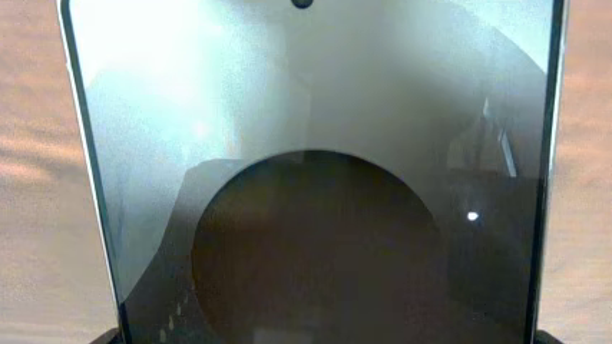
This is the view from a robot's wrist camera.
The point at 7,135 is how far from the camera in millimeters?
219 mm.
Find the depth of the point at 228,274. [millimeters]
82 mm.
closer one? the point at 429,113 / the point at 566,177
The point at 429,113.
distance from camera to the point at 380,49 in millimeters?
71 mm.
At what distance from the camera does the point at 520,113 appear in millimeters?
70 mm.
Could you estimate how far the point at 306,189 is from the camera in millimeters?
77 mm.
